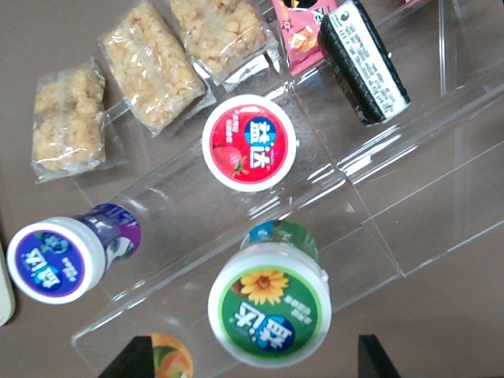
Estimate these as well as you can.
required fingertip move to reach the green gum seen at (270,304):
Right: 0.5 centimetres; up: 1.6 centimetres; forward: 0.0 centimetres
